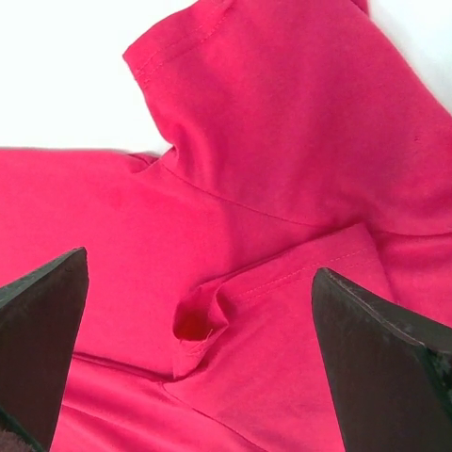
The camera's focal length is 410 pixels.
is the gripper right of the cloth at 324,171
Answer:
Nope
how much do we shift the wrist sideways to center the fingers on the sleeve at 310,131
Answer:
It's 62 millimetres right.
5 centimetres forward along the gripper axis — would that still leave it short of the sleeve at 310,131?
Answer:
Yep
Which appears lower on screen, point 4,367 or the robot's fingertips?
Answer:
In the image, point 4,367 appears lower than the robot's fingertips.
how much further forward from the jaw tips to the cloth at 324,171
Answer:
86 millimetres forward.
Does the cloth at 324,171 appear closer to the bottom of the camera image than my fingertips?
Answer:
Nope.
